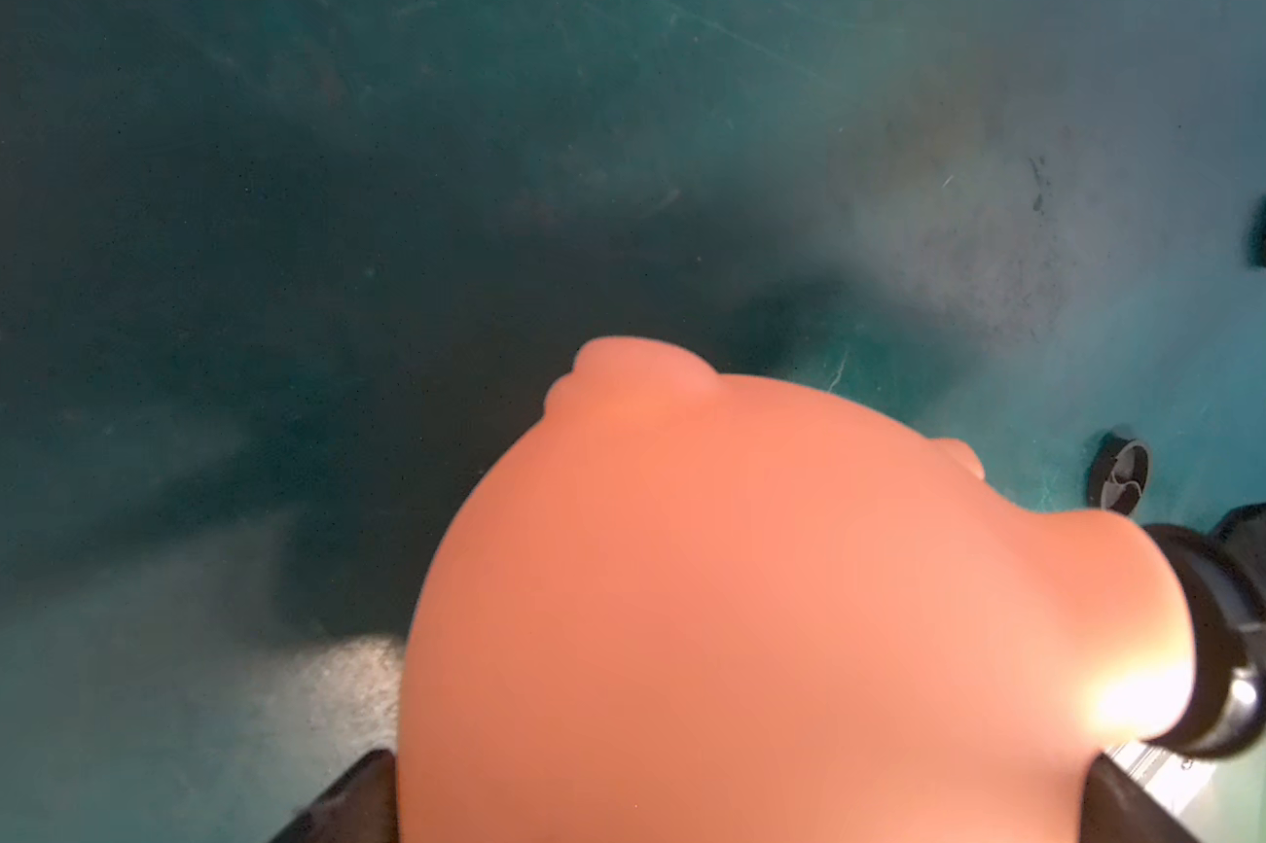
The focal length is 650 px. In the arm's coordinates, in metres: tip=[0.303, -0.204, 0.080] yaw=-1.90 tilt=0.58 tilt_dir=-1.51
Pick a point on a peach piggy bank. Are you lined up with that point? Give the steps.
Peach piggy bank: pixel (775, 678)
Where the gripper would land: (724, 734)
Error right in the image ≈ -0.002 m
Error up in the image ≈ 0.022 m
Image right, in the arm's axes = (cos(yaw), sin(yaw)) = (cos(-1.90), sin(-1.90)) = (-0.323, -0.946)
Image up, in the arm's axes = (-sin(yaw), cos(yaw)) = (0.946, -0.323)
Move = error right * image right + error up * image up = -0.002 * (-0.323, -0.946) + 0.022 * (0.946, -0.323) = (0.021, -0.005) m
Target = tip + move = (0.303, -0.204) + (0.021, -0.005) = (0.324, -0.209) m
Length of the move = sqrt(0.021^2 + (-0.005)^2) = 0.022 m
Lined up (within 0.02 m)? 0.022 >= 0.02, so no
